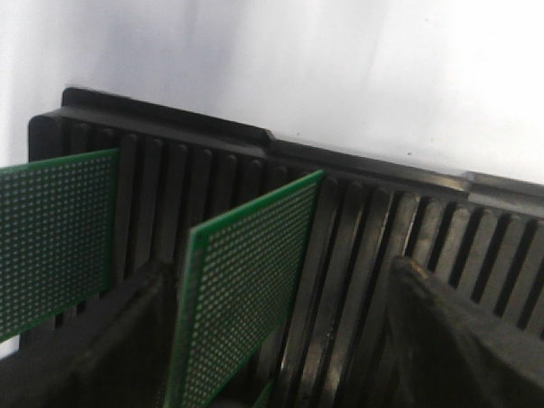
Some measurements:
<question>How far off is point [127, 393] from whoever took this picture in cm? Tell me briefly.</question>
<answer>Approximately 9.0 centimeters.</answer>
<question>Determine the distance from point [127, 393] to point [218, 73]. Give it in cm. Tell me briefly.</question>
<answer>Roughly 13.4 centimeters.</answer>
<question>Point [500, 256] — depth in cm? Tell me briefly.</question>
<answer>The depth is 15.7 centimeters.</answer>
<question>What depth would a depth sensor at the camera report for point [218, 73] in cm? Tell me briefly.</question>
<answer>18.7 centimeters.</answer>
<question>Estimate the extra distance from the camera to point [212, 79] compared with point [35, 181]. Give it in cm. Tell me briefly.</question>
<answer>5.2 centimeters.</answer>
